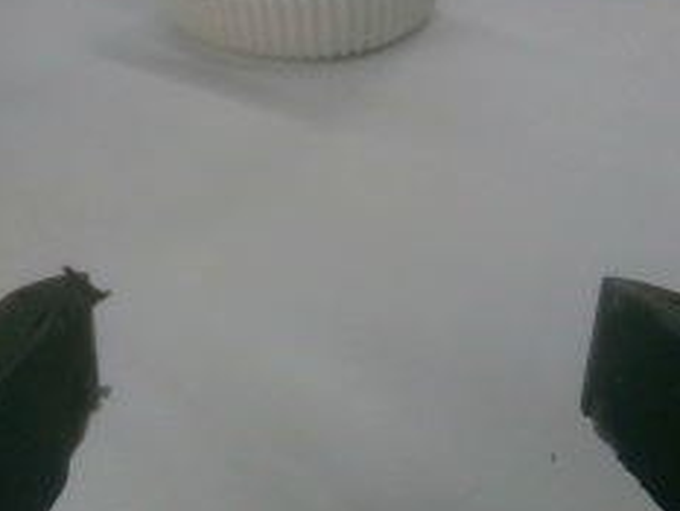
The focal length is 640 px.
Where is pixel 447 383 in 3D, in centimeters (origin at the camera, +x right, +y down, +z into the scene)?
(2.9, 3.5, 17.4)

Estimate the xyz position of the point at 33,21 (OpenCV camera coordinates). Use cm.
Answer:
(-18.5, -14.1, 36.9)

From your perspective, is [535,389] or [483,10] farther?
[483,10]

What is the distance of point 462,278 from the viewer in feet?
0.665

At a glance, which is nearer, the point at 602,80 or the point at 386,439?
the point at 386,439

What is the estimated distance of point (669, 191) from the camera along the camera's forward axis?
0.767ft

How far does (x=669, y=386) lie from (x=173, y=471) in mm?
115

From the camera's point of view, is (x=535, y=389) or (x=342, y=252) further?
(x=342, y=252)

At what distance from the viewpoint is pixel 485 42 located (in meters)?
0.322

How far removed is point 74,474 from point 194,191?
0.119 m

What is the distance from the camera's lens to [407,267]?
208 mm

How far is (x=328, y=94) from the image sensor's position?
0.290 m

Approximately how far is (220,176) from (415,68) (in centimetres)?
11.6

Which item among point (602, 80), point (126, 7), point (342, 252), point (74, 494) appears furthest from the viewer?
point (126, 7)

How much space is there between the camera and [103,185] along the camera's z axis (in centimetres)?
24.5

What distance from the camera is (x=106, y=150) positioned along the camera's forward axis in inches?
10.33

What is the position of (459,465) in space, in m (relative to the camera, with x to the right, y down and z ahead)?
(0.029, 0.051, 0.156)

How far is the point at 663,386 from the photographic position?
0.085m

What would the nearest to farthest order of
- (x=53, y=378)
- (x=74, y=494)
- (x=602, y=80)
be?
(x=53, y=378)
(x=74, y=494)
(x=602, y=80)

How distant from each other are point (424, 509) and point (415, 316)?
0.060 metres

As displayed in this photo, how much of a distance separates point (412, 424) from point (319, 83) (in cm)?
18.5

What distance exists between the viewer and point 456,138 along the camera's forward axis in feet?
0.860
